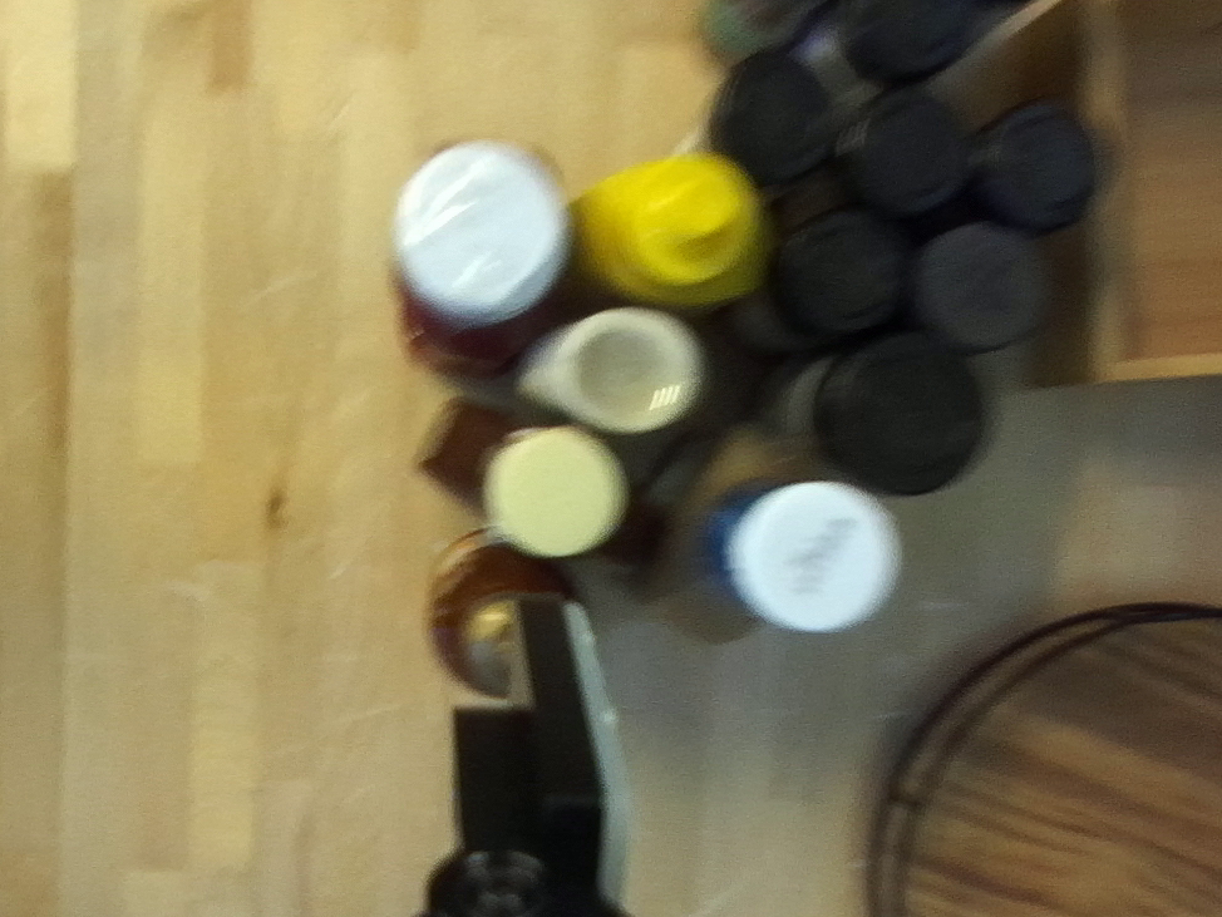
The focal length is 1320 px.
(1) Is the bottle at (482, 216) too wide to fit between gripper fingers that open to 0.039 meters?
Solution: Yes
(2) Would the round wooden tray at (1092, 765) need to be nudged right or left to be horizontally centred in the image?
Solution: Left
(3) With the round wooden tray at (1092, 765) as the goal, is the required motion of the bottle to the left or to the right in the image?
Solution: Right
(4) On screen, relative to the bottle, is the round wooden tray at (1092, 765) up or down?
Solution: Down
